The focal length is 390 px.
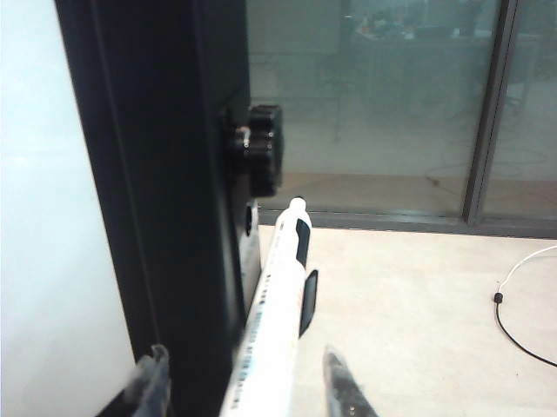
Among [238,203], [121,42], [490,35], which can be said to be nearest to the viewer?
[121,42]

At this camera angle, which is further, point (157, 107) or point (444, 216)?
point (444, 216)

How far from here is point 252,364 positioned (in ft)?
0.311

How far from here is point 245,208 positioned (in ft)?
0.353

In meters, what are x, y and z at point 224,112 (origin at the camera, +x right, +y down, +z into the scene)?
(-0.013, -0.021, 0.087)

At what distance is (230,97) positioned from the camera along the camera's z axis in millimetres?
91

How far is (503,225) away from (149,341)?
205.9cm

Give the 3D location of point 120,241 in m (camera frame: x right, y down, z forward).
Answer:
(-0.040, 0.008, 0.098)

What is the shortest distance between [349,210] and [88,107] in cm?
184.0

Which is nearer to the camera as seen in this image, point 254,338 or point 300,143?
point 254,338

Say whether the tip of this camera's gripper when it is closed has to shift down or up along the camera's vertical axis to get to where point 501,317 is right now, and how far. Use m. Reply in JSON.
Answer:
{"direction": "down", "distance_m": 0.357}

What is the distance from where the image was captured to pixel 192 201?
0.281 feet

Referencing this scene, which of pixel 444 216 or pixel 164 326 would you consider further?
pixel 444 216

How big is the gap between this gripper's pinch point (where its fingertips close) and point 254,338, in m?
0.007

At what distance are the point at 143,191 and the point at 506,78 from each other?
182.8cm

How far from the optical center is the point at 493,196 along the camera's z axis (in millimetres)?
1842

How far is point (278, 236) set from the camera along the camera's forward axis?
0.470 ft

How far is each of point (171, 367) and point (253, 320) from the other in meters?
0.026

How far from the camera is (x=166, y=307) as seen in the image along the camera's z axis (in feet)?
0.327

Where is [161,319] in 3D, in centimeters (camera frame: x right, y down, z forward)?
(-3.1, 2.9, 10.2)

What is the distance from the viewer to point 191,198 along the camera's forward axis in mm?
85

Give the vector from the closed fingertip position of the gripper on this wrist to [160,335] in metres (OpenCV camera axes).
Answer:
(-0.023, -0.003, 0.009)

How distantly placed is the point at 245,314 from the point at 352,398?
0.041 meters

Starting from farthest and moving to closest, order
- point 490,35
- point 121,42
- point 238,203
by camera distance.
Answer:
1. point 490,35
2. point 238,203
3. point 121,42

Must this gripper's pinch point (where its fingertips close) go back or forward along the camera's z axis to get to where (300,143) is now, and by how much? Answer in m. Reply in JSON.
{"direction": "forward", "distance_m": 1.675}

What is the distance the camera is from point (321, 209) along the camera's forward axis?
189.9 cm

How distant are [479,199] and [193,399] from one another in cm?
193.0
